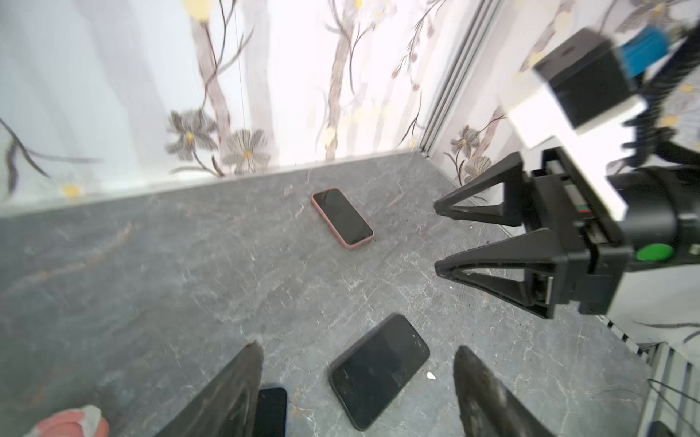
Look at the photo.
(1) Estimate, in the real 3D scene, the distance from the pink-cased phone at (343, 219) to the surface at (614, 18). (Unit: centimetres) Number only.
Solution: 65
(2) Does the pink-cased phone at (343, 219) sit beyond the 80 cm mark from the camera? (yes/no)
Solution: no
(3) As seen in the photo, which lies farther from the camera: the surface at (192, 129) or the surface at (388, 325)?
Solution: surface at (192, 129)
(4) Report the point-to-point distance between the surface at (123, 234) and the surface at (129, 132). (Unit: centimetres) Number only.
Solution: 16
